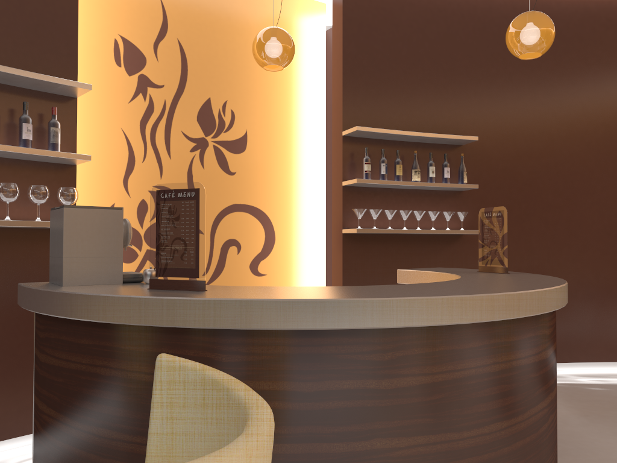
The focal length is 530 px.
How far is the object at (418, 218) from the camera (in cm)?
488.9
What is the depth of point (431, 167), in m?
4.901
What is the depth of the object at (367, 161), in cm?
468.2
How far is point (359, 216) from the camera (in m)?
4.587
